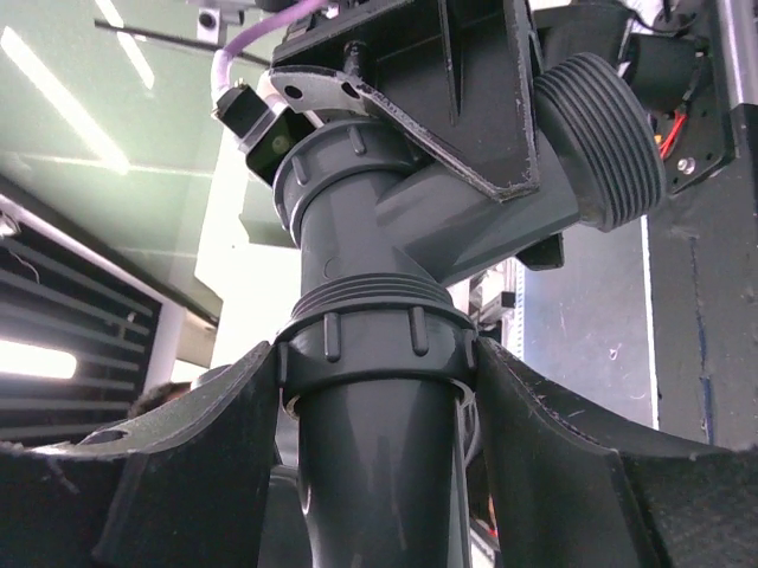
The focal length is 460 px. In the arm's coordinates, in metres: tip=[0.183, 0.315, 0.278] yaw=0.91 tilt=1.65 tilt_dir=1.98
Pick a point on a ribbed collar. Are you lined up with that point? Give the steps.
Ribbed collar: at (378, 343)
Where the gripper would land if lowered straight down: right of the image
Error right in the image ≈ 0.007 m, ignoring height (the point only appears left of the landing spot because of the viewpoint)
Error up in the image ≈ -0.019 m
Image right, in the arm's axes = (cos(yaw), sin(yaw)) = (cos(0.91), sin(0.91)) = (0.614, 0.790)
Image up, in the arm's axes = (-sin(yaw), cos(yaw)) = (-0.790, 0.614)
Move = error right · image right + error up · image up = 0.007 · (0.614, 0.790) + (-0.019) · (-0.790, 0.614) = (0.019, -0.006) m
Target = tip + move = (0.183, 0.315) + (0.019, -0.006) = (0.202, 0.309) m
Length of the move = √(0.019² + (-0.006)²) = 0.01992 m
Lined up (within 0.02 m)? 0.01992 < 0.02, so yes
